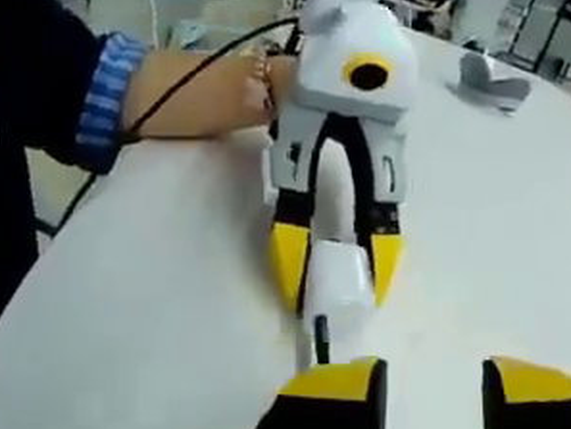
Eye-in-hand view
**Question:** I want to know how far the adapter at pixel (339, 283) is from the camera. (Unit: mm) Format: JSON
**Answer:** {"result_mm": 222}

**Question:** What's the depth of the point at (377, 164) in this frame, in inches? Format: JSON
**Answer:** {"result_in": 10.2}

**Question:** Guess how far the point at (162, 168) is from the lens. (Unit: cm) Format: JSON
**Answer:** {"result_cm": 33.9}

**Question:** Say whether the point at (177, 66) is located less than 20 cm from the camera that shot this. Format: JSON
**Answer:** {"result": false}

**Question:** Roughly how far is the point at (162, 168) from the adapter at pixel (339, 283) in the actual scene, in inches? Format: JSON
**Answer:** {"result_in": 7.7}

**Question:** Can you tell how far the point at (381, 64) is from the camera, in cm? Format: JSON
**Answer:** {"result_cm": 22.0}

